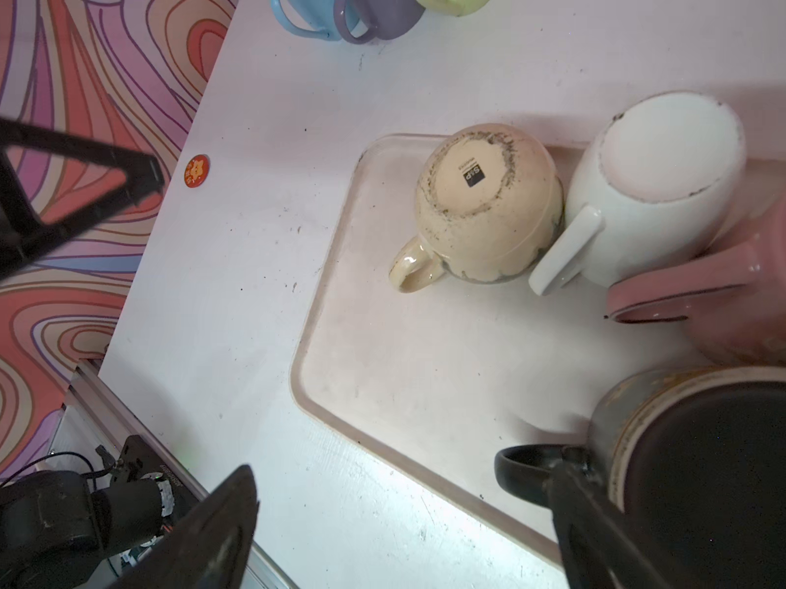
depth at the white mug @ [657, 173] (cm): 15
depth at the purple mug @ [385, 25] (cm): 36
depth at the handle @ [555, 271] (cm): 20
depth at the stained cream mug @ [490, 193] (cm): 19
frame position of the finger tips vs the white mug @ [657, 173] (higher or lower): lower
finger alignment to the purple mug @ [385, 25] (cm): left by 1; up by 17
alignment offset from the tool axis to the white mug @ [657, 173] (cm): right by 12; up by 7
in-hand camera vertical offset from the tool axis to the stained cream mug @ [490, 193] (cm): up by 5
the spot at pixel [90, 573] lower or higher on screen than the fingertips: lower
